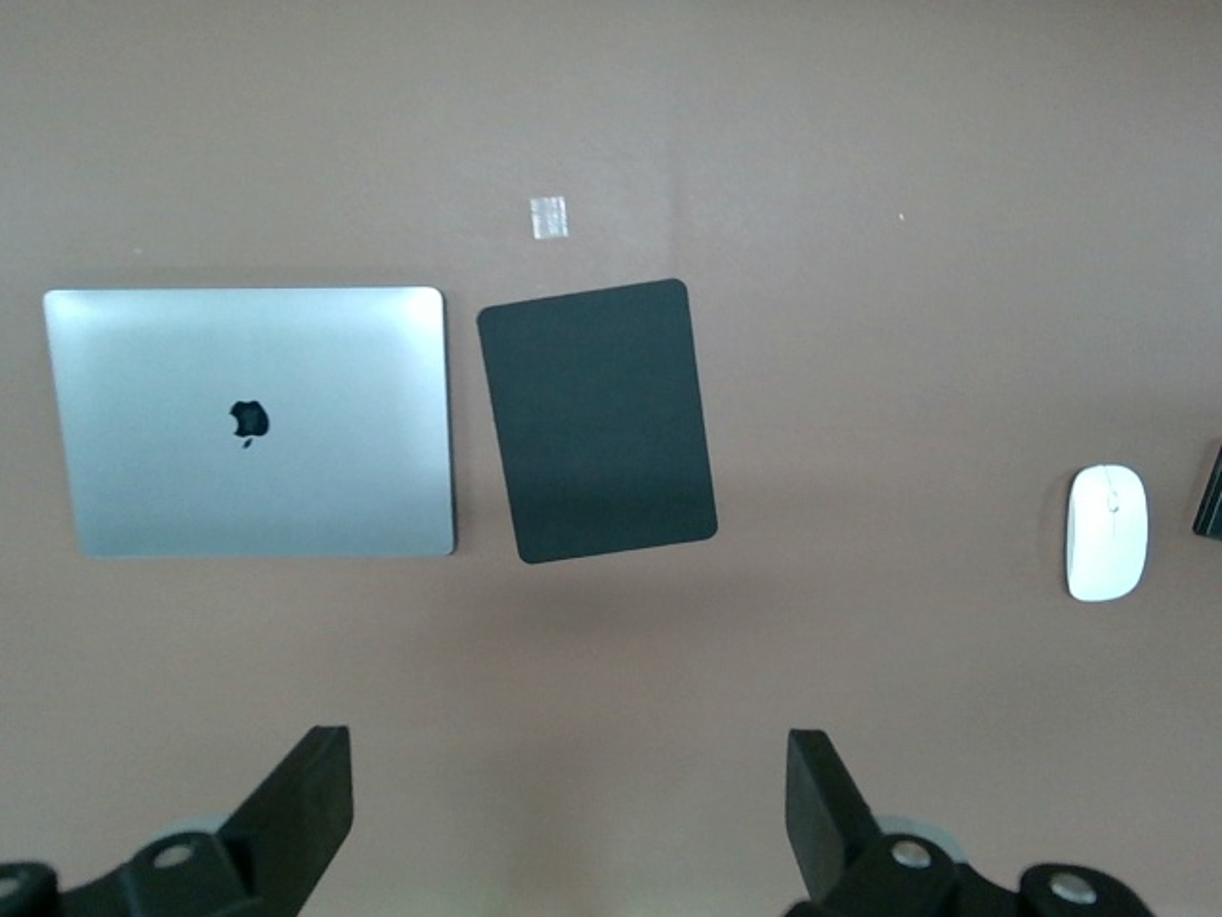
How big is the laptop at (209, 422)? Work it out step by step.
Real size: about 30.3 cm
Edge pixels: (62, 423), (448, 421)
Apparent size = sqrt((448 - 62)^2 + (423 - 421)^2) = 386 px
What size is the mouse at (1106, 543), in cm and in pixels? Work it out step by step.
Real size: about 11.3 cm
Edge pixels: (1106, 465), (1106, 600)
Apparent size = 600 - 465 = 135 px
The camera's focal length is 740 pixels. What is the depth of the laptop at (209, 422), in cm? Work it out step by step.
Depth = focal length * real size / apparent size = 740 * 30.3 / 386 = 58.1 cm
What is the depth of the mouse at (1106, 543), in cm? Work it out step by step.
Depth = focal length * real size / apparent size = 740 * 11.3 / 135 = 61.9 cm
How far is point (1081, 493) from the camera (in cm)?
58.1
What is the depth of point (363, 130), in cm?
54.6
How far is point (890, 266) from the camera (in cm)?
56.4
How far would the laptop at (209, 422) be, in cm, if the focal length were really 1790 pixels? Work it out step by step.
Depth = focal length * real size / apparent size = 1790 * 30.3 / 386 = 140.5 cm
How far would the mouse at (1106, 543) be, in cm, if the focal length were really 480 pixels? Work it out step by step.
Depth = focal length * real size / apparent size = 480 * 11.3 / 135 = 40.2 cm
